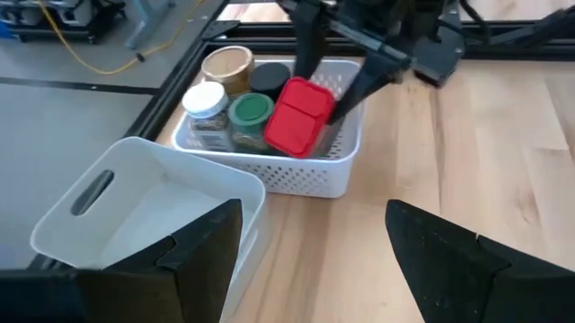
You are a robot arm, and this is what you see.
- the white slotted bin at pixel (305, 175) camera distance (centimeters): 28.6
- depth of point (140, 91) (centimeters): 196.9
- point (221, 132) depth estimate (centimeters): 30.1
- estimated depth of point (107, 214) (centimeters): 32.7
